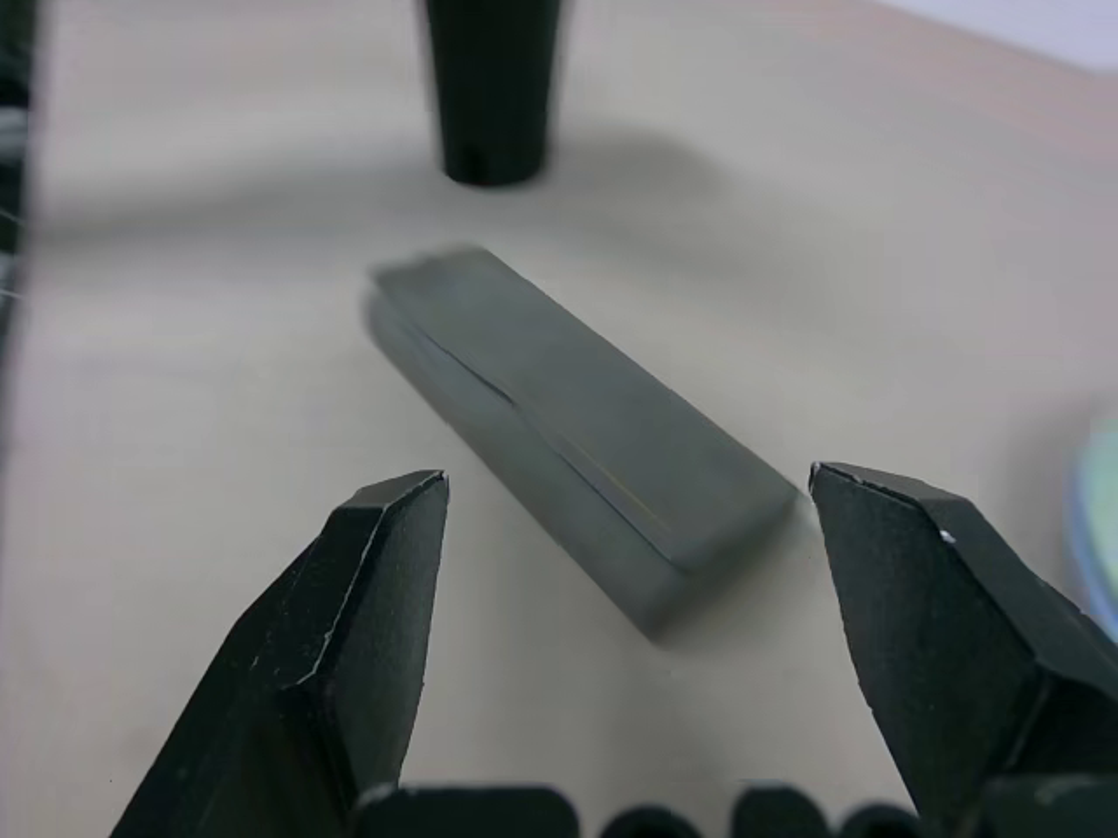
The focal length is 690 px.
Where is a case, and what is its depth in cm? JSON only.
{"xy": [577, 428], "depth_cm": 18.0}
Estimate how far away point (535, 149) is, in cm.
34.1
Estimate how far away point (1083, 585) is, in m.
0.17
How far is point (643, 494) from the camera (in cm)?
16.3
